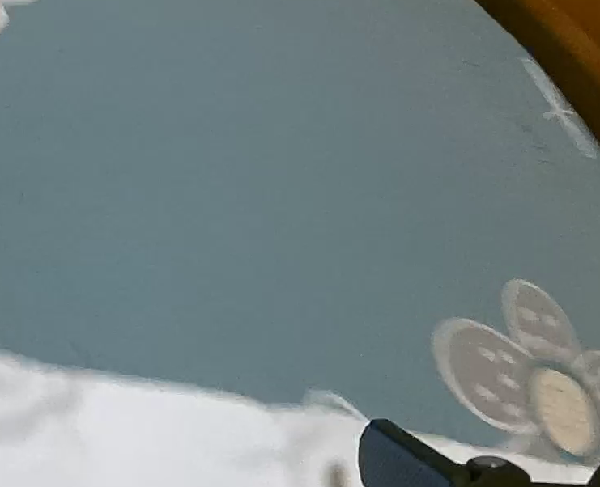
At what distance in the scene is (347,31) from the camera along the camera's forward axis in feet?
1.295

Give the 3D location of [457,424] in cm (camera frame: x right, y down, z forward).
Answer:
(6.5, 6.9, 22.7)

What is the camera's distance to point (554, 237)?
14.52 inches

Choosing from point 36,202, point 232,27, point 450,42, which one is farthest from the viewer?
point 450,42

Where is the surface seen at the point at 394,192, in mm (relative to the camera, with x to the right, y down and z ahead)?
(48, -26, 299)

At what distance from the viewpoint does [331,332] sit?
21.9 centimetres

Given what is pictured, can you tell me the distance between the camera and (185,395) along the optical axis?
0.169 meters

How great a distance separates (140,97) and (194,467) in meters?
0.157

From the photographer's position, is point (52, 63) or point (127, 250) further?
point (52, 63)

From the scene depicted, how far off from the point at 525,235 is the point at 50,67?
10.82 inches

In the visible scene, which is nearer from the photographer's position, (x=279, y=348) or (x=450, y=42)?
(x=279, y=348)

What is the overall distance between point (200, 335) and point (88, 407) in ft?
0.156

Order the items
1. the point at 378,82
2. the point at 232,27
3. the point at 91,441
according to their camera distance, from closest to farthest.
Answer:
the point at 91,441, the point at 232,27, the point at 378,82

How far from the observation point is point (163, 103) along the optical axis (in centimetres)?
24.9

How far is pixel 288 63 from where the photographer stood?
324mm

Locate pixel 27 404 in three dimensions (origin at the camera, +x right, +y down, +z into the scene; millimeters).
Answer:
(-69, 42, 141)

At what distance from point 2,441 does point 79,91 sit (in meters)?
0.149

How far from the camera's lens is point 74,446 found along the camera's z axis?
0.464ft

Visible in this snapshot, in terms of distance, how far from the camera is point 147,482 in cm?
14.6

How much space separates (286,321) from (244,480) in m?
0.064

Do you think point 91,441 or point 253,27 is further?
point 253,27

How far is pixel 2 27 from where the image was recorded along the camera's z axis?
0.230 m

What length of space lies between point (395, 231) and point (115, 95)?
0.453ft
